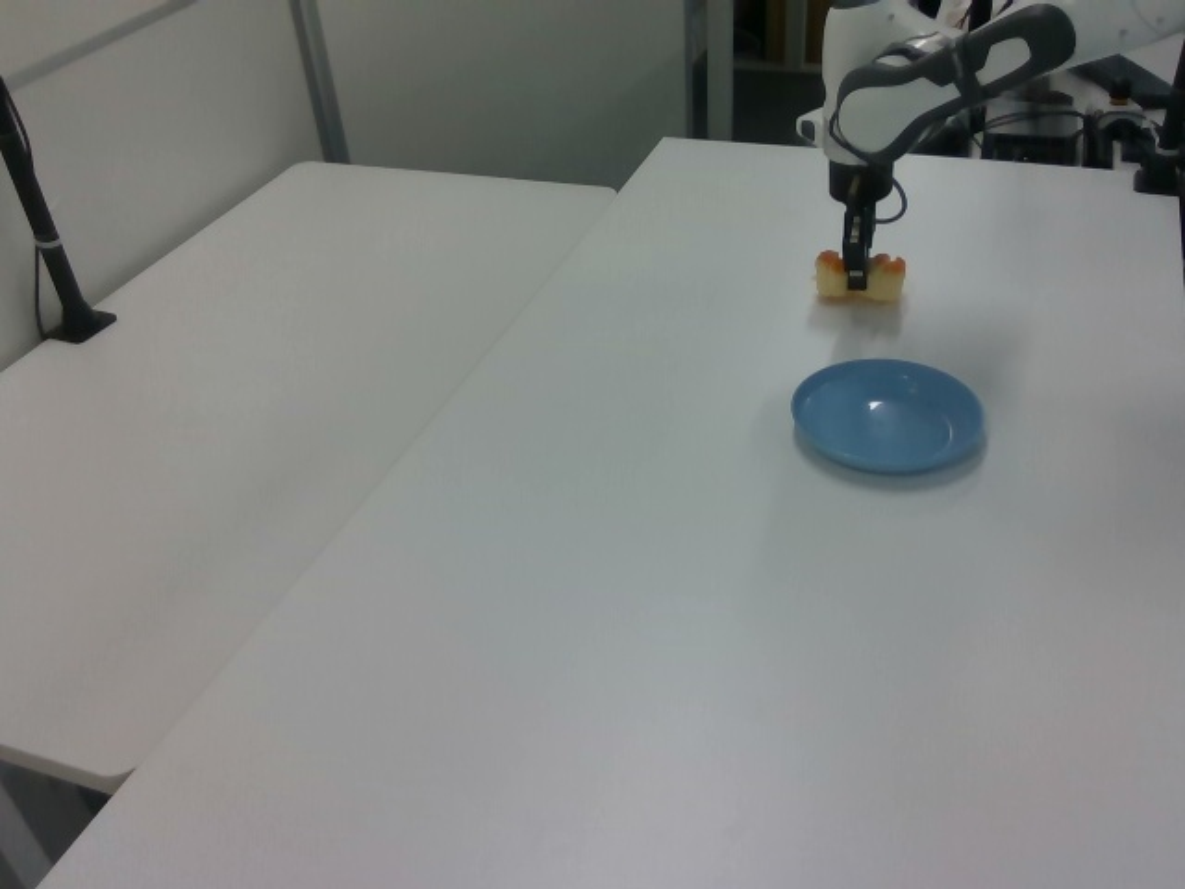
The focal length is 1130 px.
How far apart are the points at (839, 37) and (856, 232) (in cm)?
22.9
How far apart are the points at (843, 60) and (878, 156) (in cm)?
13.5
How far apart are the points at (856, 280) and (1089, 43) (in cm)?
44.9
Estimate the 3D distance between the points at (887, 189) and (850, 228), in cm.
6.1
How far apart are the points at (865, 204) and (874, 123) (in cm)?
20.4
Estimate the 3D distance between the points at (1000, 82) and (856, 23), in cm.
21.0
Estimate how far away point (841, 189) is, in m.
1.331
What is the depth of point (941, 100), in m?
1.089
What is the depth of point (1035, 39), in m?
1.009
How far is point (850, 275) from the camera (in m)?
1.416
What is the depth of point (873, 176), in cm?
131.0
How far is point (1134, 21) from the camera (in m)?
0.979
